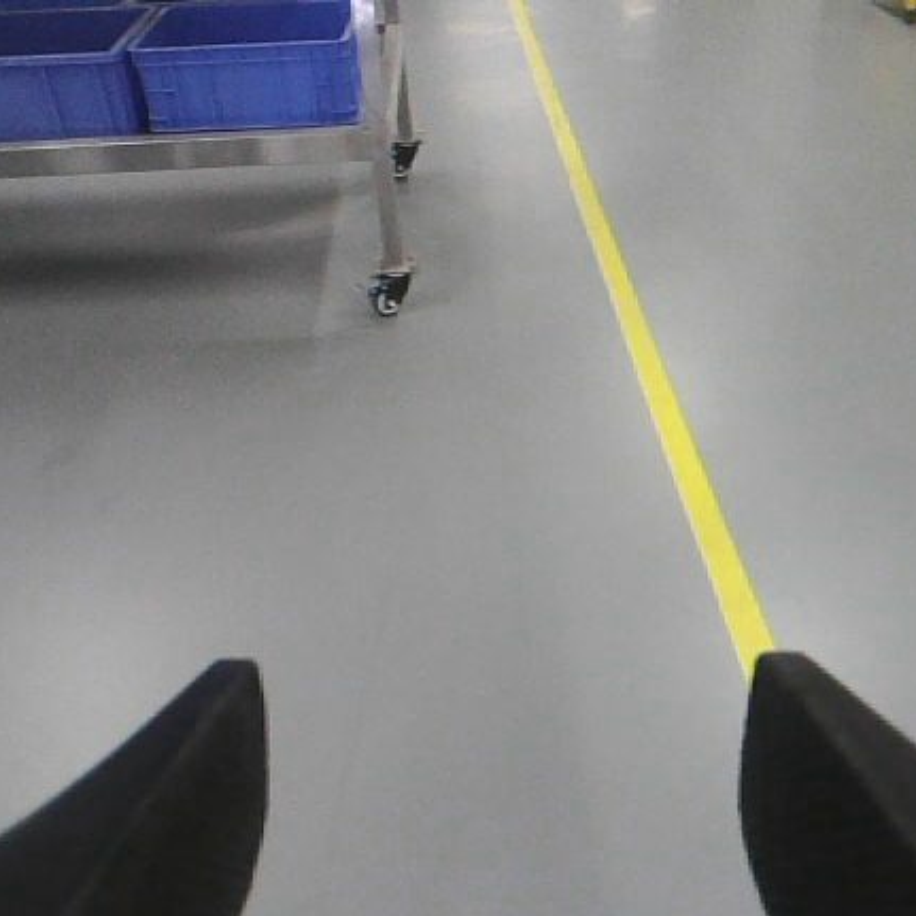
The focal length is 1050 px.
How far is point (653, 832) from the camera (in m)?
1.23
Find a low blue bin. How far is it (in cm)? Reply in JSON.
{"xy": [222, 64], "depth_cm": 197.0}
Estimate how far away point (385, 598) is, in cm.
155.3
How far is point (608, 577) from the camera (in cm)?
157.0
